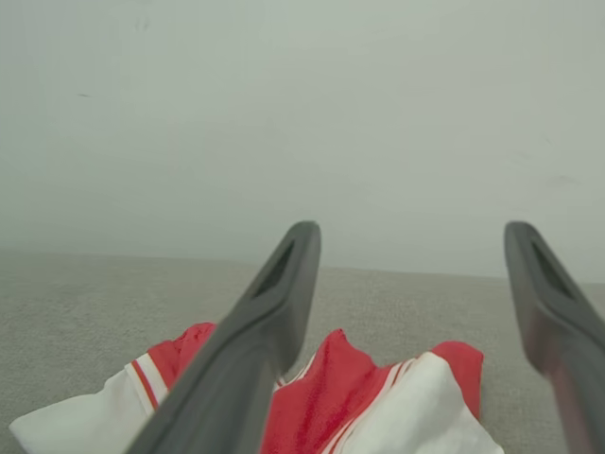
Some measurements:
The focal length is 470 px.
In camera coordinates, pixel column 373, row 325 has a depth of 391 millimeters.
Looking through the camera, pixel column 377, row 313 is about 408 millimeters away.
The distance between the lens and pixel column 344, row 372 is 268 millimeters.
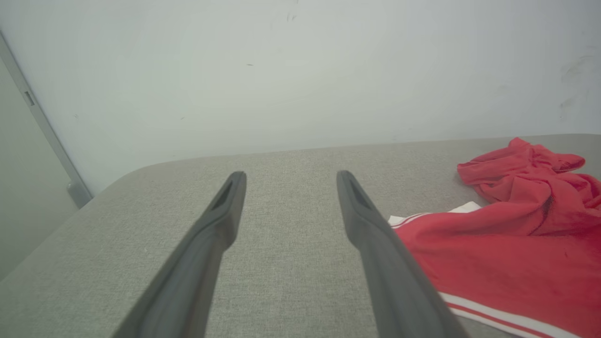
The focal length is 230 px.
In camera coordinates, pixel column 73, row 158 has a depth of 707 millimeters.
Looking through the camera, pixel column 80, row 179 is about 743 millimeters away.
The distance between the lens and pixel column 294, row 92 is 603 millimeters.
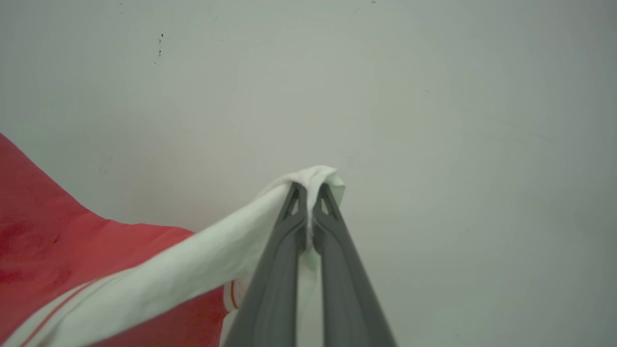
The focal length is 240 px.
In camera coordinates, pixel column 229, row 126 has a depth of 399 millimeters.
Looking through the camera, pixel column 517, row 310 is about 388 millimeters away.
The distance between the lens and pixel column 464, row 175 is 357 millimeters.
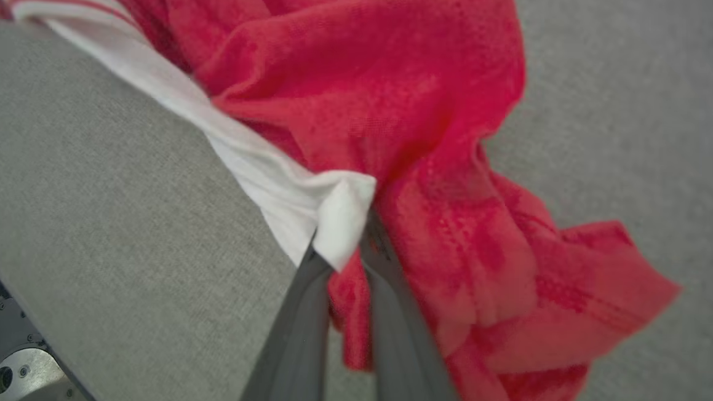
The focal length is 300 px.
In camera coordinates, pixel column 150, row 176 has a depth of 126 millimeters.
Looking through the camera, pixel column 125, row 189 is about 125 millimeters away.
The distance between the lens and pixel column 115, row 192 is 125 millimeters.
